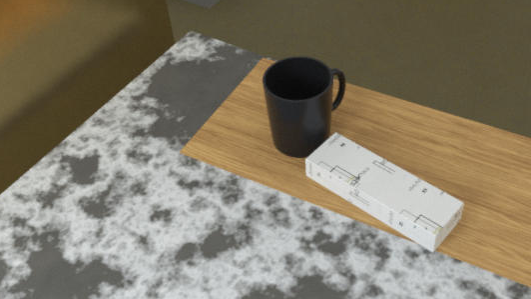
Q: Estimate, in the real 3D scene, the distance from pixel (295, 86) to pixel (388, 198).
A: About 22.1 centimeters
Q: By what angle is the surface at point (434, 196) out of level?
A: About 0 deg
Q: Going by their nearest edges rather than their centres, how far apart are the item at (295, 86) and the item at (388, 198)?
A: About 1.0 centimeters
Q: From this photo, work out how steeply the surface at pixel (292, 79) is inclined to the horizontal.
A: About 87 deg
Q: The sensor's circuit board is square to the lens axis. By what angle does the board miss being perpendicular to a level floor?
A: About 46 deg
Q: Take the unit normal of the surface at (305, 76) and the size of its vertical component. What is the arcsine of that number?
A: About 2 deg
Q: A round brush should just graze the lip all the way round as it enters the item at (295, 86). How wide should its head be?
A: About 8.8 centimeters
